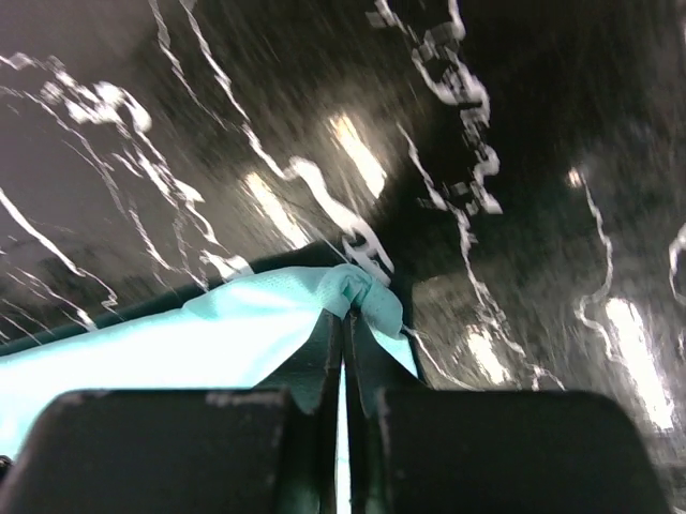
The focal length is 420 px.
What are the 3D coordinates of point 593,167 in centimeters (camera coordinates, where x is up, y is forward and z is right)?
(2.2, 9.9, 5.9)

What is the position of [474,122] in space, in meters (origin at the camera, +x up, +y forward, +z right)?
(0.034, 0.101, 0.031)

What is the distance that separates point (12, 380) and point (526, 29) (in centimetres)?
36.3

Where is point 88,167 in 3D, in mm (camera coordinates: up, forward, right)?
(34, 152, -94)

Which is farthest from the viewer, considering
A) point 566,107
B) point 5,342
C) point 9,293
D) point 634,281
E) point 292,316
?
point 5,342

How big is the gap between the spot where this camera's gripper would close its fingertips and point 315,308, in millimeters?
10

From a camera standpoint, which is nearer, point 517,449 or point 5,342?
point 517,449

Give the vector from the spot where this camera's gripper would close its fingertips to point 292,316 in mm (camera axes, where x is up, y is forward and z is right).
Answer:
(-2, 12, -19)

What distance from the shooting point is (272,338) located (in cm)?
17.4

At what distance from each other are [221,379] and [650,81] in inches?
7.79

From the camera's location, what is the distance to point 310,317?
0.158 m

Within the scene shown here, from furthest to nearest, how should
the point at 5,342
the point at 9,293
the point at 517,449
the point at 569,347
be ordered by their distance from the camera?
the point at 5,342, the point at 9,293, the point at 569,347, the point at 517,449

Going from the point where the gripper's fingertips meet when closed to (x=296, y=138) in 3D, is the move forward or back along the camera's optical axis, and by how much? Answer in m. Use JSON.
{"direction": "back", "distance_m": 0.031}

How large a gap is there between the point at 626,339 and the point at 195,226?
14.8 centimetres

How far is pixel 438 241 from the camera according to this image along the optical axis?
0.125 metres

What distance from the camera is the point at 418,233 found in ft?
0.413

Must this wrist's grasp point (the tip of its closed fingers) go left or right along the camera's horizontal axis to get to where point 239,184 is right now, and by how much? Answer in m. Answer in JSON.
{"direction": "left", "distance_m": 0.033}

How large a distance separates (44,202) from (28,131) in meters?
0.034

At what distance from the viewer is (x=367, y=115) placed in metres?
0.108

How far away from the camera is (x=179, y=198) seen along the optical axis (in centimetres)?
14.7

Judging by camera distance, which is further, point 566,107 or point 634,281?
point 634,281

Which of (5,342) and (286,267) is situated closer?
(286,267)

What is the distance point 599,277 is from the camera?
0.381 feet

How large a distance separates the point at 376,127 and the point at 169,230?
0.093 metres

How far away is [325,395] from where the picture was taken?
0.075 meters

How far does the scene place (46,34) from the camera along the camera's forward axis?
12.2 centimetres

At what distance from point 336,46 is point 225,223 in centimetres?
7.3
